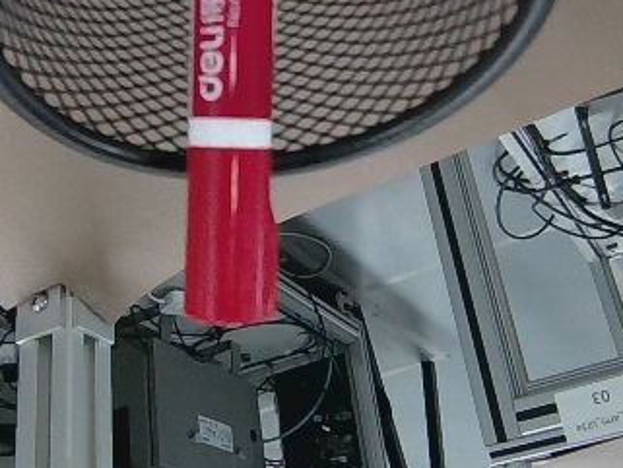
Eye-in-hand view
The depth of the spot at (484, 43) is 15.4 cm.
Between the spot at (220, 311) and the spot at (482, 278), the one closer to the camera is the spot at (220, 311).
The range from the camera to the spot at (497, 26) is 15.0 cm.
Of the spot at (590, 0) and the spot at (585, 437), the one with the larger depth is the spot at (585, 437).
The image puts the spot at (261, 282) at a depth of 16.1 cm.
